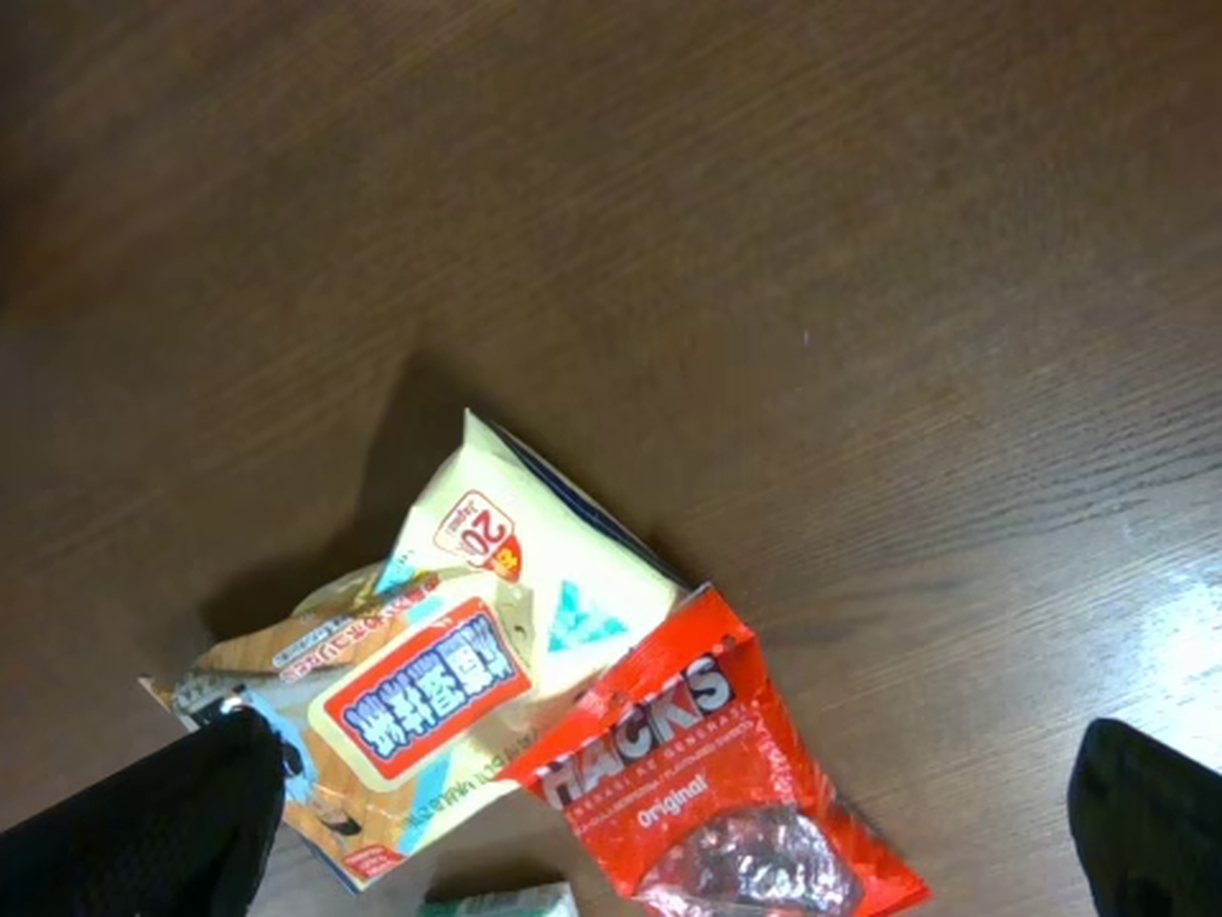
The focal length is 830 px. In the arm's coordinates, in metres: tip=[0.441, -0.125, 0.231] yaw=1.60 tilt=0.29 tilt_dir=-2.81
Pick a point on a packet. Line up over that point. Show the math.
Packet: at (434, 658)
Where the gripper would land: (728, 451)
Gap right in the image ≈ -0.111 m
Gap up in the image ≈ -0.077 m
Image right, in the arm's axes = (cos(yaw), sin(yaw)) = (cos(1.60), sin(1.60)) = (-0.029, 1.000)
Image up, in the arm's axes = (-sin(yaw), cos(yaw)) = (-1.000, -0.029)
Move = gap right × image right + gap up × image up = -0.111 × (-0.029, 1.000) + (-0.077) × (-1.000, -0.029) = (0.080, -0.109) m
Goal = tip + move = (0.441, -0.125) + (0.080, -0.109) = (0.521, -0.234) m
Length of the move = √(0.080² + (-0.109)²) = 0.135 m
Already lined up (within 0.02 m)? 0.135 ≥ 0.02, so no
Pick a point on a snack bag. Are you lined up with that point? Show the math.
Snack bag: at (675, 773)
Where the gripper would land: (728, 451)
Gap right in the image ≈ -0.017 m
Gap up in the image ≈ -0.118 m
Image right, in the arm's axes = (cos(yaw), sin(yaw)) = (cos(1.60), sin(1.60)) = (-0.029, 1.000)
Image up, in the arm's axes = (-sin(yaw), cos(yaw)) = (-1.000, -0.029)
Move = gap right × image right + gap up × image up = -0.017 × (-0.029, 1.000) + (-0.118) × (-1.000, -0.029) = (0.118, -0.014) m
Goal = tip + move = (0.441, -0.125) + (0.118, -0.014) = (0.559, -0.139) m
Length of the move = √(0.118² + (-0.014)²) = 0.119 m
Lined up (within 0.02 m)? 0.119 ≥ 0.02, so no
